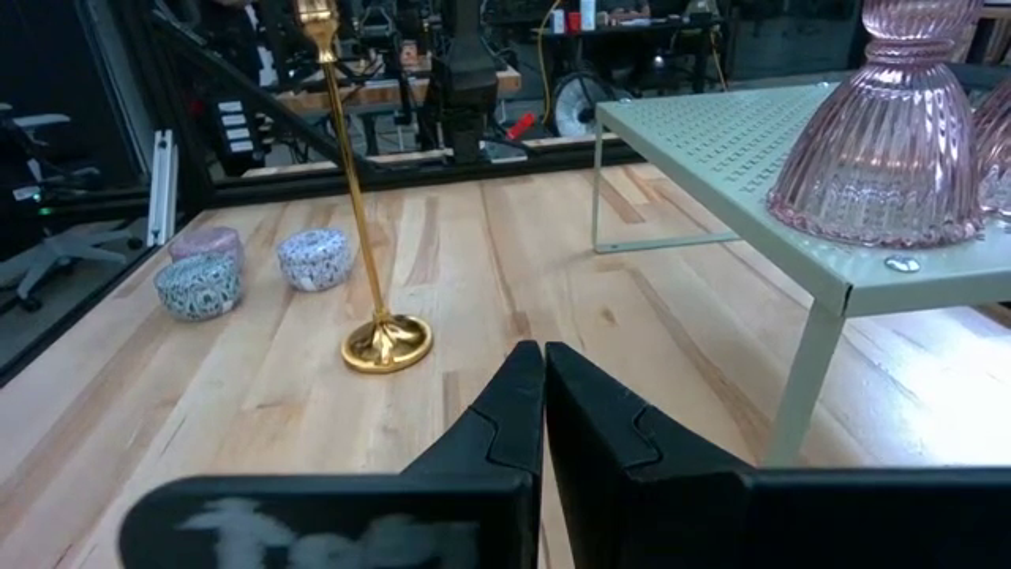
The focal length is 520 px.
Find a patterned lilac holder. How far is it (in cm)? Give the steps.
Position in the image: (313, 253)
Edge pixels: (282, 268), (350, 252)
Apparent size = sqrt((350 - 282)^2 + (268 - 252)^2) = 70 px
Actual size: about 5.9 cm
Depth = focal length * actual size / apparent size = 520 * 5.9 / 70 = 43.8 cm
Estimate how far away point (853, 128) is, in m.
0.178
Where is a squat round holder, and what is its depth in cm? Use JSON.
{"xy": [198, 283], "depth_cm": 41.4}
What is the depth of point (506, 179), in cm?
71.0
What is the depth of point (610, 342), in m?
0.368
